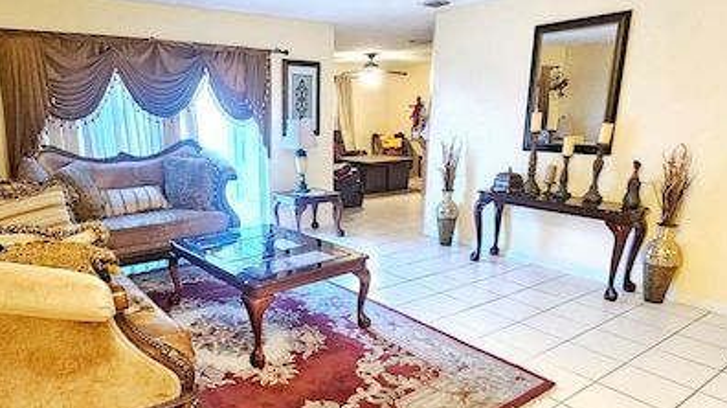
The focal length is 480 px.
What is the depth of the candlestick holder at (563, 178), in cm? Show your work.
Opposite edges: (563, 154), (562, 201)
Physical size: about 35.6 cm
Size in pixels = sqrt((563 - 562)^2 + (201 - 154)^2) = 47 px
Distance from the camera = focal length * physical size / size in pixels = 480 * 35.6 / 47 = 363.6 cm
